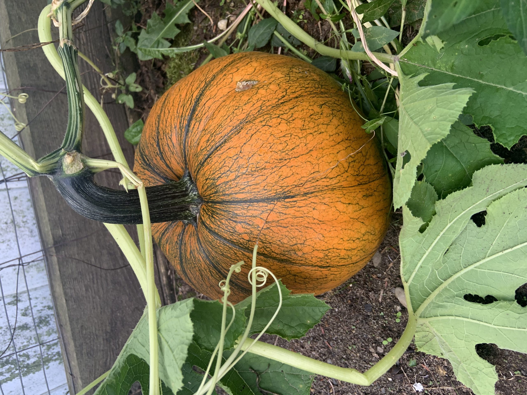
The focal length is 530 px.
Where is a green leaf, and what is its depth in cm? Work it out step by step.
Position in the image: (422, 126)
Endpoints: (393, 206), (438, 85)
Size in pixels = √((438 − 393)² + (206 − 85)²) = 129 px
True size ≈ 11.5 cm
Distance = focal length × true size / size in pixels = 530 × 11.5 / 129 = 47.2 cm
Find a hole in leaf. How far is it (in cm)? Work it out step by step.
Position in the image: (489, 39)
Endpoints: (477, 44), (506, 34)
Size in pixels = √((506 − 477)² + (44 − 34)²) = 31 px
True size ≈ 2.9 cm
Distance = focal length × true size / size in pixels = 530 × 2.9 / 31 = 49.6 cm
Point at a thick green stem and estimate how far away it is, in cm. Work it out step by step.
Position in the image: (333, 369)
Endpoints: (242, 349), (403, 353)
Size in pixels = √((403 − 242)² + (353 − 349)²) = 161 px
True size ≈ 16.7 cm
Distance = focal length × true size / size in pixels = 530 × 16.7 / 161 = 55.0 cm
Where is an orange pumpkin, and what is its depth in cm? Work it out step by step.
Position in the image: (266, 174)
Endpoints: (174, 86), (363, 265)
Size in pixels = √((363 − 174)² + (265 − 86)²) = 260 px
True size ≈ 28.8 cm
Distance = focal length × true size / size in pixels = 530 × 28.8 / 260 = 58.7 cm
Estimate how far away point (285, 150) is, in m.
0.552
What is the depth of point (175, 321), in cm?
49.5
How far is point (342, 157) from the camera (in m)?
0.564
